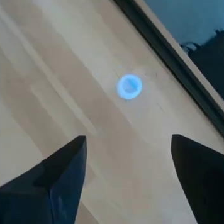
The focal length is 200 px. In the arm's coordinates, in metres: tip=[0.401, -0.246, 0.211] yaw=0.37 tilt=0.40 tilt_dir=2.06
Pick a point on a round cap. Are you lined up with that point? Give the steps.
Round cap: pixel (130, 86)
Where the gripper would land: (125, 126)
Error right in the image ≈ 0.006 m
Error up in the image ≈ 0.054 m
Image right, in the arm's axes = (cos(yaw), sin(yaw)) = (cos(0.37), sin(0.37)) = (0.932, 0.362)
Image up, in the arm's axes = (-sin(yaw), cos(yaw)) = (-0.362, 0.932)
Move = error right · image right + error up · image up = 0.006 · (0.932, 0.362) + 0.054 · (-0.362, 0.932) = (-0.014, 0.053) m
New position = tip + move = (0.401, -0.246) + (-0.014, 0.053) = (0.387, -0.193) m
Length of the move = √((-0.014)² + 0.053²) = 0.055 m
Lined up (within 0.02 m)? 0.055 ≥ 0.02, so no
